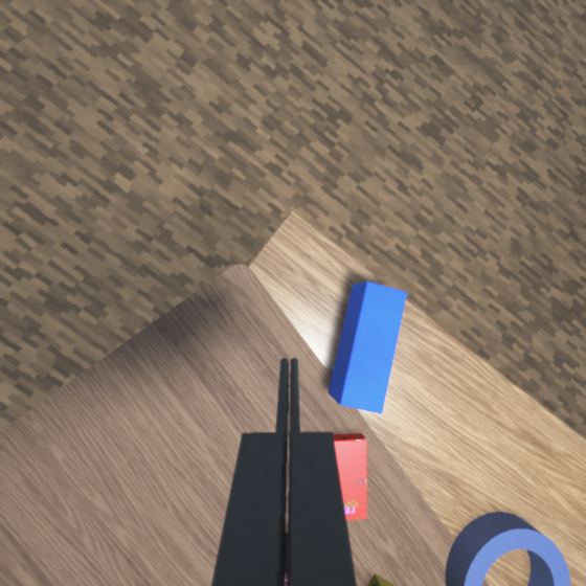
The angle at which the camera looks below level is 81 degrees.
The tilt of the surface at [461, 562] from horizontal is 90 degrees.
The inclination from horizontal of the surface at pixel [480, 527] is 90 degrees.
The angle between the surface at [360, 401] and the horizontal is 0 degrees.
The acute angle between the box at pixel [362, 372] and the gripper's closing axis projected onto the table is 75 degrees.
